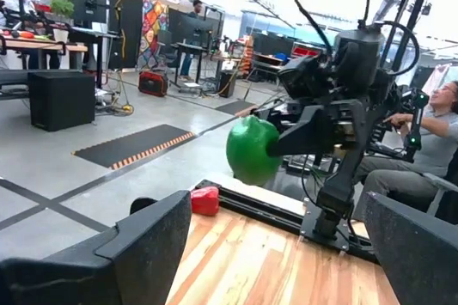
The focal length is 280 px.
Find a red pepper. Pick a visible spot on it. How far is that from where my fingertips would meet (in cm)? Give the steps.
Where the fingertips would meet: at (283, 205), depth ≈ 11.0 cm
Red pepper: at (205, 206), depth ≈ 71.1 cm
Forward = object depth - fingertip depth = 71.1 - 11.0 = 60.1 cm
Right of the fingertips ≈ -14.3 cm
Down from the fingertips ≈ 10.8 cm
Distance = √(forward² + right² + down²) = √(60.1² + (-14.3)² + 10.8²) = 62.7 cm
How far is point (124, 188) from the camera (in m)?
2.24
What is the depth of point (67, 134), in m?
2.87
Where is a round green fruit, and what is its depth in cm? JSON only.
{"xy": [253, 133], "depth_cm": 31.8}
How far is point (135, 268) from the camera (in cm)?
6.6
